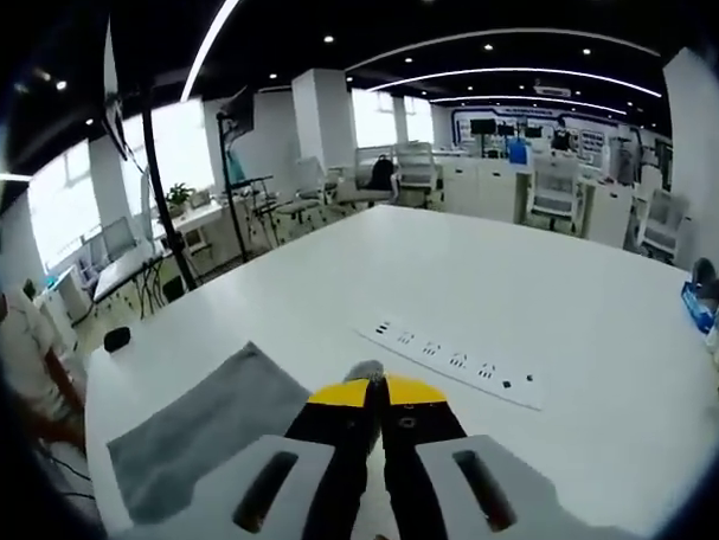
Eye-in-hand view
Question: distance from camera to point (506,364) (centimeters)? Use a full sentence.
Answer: Point (506,364) is at a depth of 26.9 cm.

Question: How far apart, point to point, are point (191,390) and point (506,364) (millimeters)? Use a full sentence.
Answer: Going straight from point (191,390) to point (506,364) covers 452 mm.

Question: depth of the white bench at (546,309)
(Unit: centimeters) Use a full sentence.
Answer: From the viewpoint of this photo, the white bench at (546,309) is 33.5 cm away.

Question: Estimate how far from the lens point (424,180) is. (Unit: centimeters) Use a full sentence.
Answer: Measured from the camera, point (424,180) is 258.6 cm away.

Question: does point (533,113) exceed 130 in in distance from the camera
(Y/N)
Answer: Y

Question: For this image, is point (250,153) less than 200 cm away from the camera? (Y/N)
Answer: N

